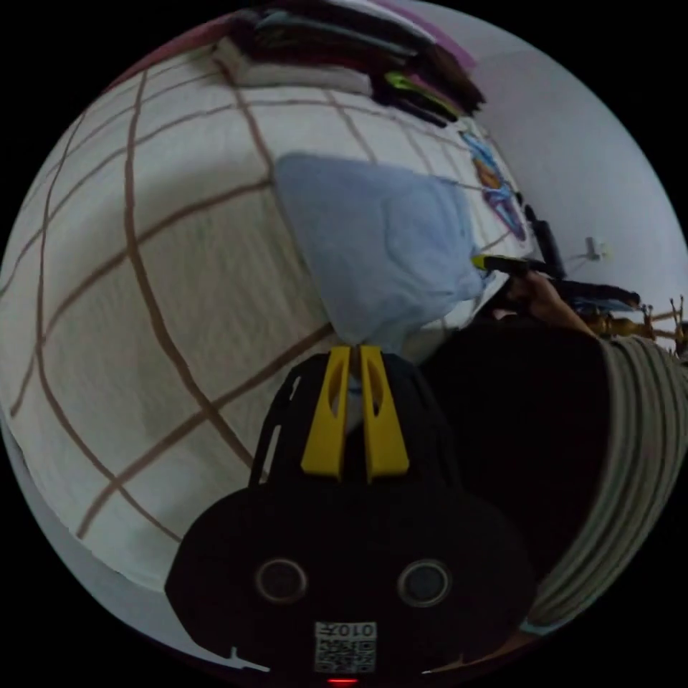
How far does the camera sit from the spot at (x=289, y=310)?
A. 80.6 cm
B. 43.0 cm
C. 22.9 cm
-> C
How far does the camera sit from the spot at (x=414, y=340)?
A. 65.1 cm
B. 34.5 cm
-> B
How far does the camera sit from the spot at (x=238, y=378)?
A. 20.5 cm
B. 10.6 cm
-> A
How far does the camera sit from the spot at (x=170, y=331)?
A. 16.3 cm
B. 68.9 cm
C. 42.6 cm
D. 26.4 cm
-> A
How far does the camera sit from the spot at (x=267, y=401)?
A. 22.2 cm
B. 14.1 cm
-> A
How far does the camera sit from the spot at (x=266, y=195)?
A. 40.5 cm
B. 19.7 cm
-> B
